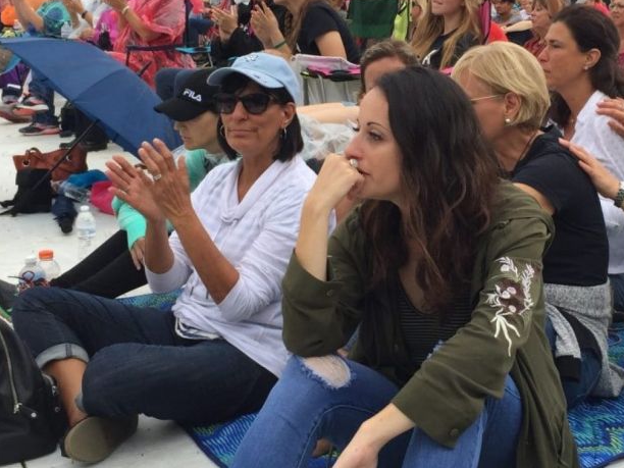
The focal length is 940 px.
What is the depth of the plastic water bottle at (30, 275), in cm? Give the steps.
Endpoints: (32, 256), (32, 287)
True size ~ 15.0 cm
Size in pixels = 287 - 256 = 31 px
Distance from the camera = focal length * true size / size in pixels = 940 * 15.0 / 31 = 454.8 cm
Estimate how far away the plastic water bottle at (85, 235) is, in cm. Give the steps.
Endpoints: (82, 204), (88, 254)
True size ~ 31.8 cm
Size in pixels = sqrt((88 - 82)**2 + (254 - 204)**2) = 50 px
Distance from the camera = focal length * true size / size in pixels = 940 * 31.8 / 50 = 597.8 cm
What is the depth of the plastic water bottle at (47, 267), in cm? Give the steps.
Endpoints: (42, 249), (54, 278)
True size ~ 16.9 cm
Size in pixels = sqrt((54 - 42)**2 + (278 - 249)**2) = 31 px
Distance from the camera = focal length * true size / size in pixels = 940 * 16.9 / 31 = 512.5 cm
